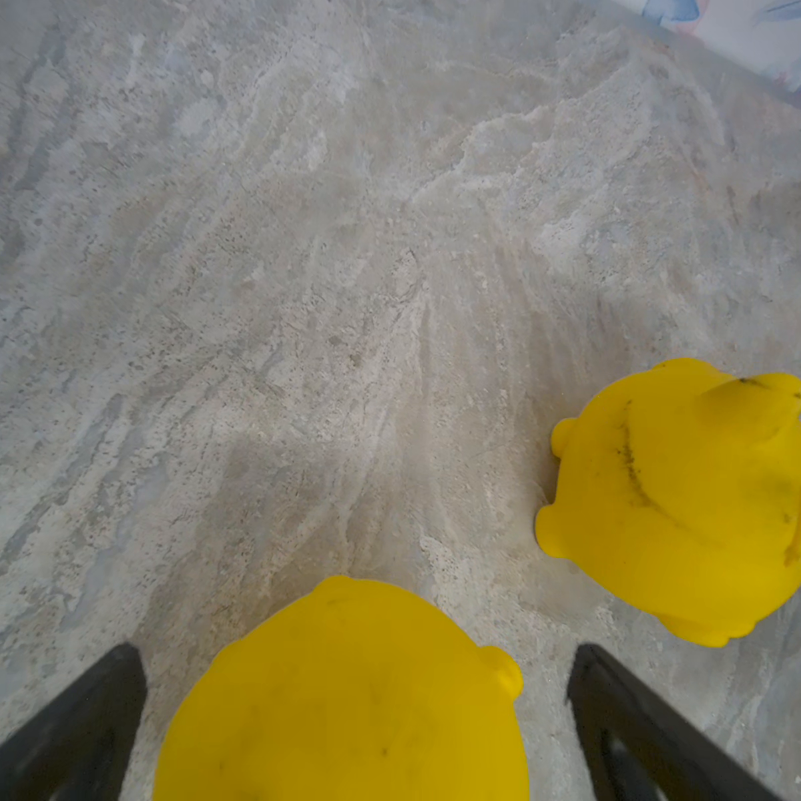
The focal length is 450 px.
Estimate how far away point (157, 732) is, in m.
0.17
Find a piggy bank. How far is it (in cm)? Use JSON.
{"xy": [696, 482], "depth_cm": 17.9}
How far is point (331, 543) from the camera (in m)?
0.20
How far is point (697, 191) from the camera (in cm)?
33.6
